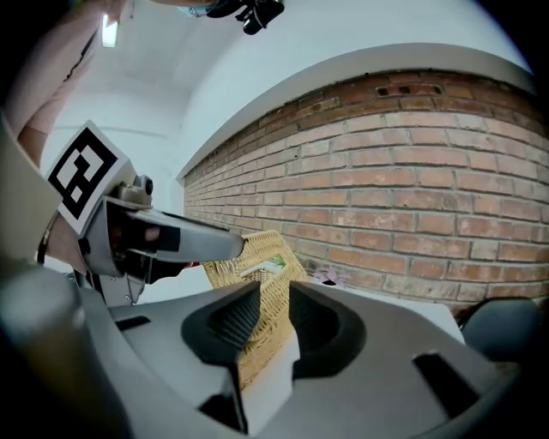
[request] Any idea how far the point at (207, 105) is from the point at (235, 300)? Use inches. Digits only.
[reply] 50.8
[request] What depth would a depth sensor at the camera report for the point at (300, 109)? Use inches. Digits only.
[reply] 16.6
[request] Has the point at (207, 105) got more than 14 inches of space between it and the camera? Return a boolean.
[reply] True
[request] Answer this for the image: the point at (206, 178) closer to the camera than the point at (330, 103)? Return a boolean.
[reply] False
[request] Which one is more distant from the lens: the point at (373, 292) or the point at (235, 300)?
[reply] point at (373, 292)
